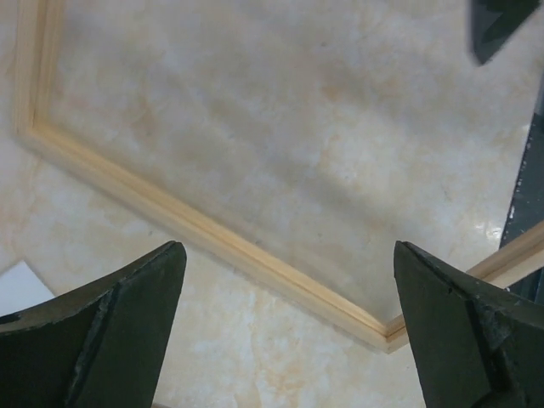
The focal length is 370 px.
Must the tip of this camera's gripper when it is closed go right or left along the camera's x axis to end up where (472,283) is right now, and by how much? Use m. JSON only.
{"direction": "right", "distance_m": 0.048}

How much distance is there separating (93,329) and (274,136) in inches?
13.48

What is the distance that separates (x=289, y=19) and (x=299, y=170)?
17.8 cm

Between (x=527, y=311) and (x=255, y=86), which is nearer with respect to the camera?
(x=527, y=311)

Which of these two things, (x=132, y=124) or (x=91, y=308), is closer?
(x=91, y=308)

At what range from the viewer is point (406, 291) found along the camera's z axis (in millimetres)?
133

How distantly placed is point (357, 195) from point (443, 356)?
0.326 meters

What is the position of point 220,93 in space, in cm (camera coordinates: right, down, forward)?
(-5.5, -12.0, 39.9)

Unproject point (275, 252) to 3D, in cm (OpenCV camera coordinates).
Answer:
(0.4, 5.1, 39.4)

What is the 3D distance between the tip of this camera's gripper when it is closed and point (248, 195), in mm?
249

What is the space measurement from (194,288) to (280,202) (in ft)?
0.415

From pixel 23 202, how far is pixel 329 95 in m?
0.333

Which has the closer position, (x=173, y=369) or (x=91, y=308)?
(x=91, y=308)

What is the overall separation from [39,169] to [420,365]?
1.214 ft

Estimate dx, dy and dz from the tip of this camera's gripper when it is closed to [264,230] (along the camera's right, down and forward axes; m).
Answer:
(-0.014, 0.009, 0.245)

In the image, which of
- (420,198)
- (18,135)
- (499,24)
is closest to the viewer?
(499,24)

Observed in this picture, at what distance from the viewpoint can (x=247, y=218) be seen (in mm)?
392

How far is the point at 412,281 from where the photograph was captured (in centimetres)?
12.6

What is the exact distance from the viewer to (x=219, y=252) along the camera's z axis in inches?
15.07

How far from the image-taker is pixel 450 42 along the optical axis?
46.4 cm

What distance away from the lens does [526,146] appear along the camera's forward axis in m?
0.473

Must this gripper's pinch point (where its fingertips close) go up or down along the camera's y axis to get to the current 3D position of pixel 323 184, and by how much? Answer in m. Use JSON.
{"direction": "up", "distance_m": 0.041}

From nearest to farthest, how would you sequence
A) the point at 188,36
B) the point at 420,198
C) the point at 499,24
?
1. the point at 499,24
2. the point at 188,36
3. the point at 420,198

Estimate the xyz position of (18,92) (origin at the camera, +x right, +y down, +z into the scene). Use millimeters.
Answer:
(-242, -107, 357)

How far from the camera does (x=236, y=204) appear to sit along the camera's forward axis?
39.1 cm

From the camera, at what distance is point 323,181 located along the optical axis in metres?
0.413

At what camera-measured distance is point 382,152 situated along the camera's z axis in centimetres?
43.0
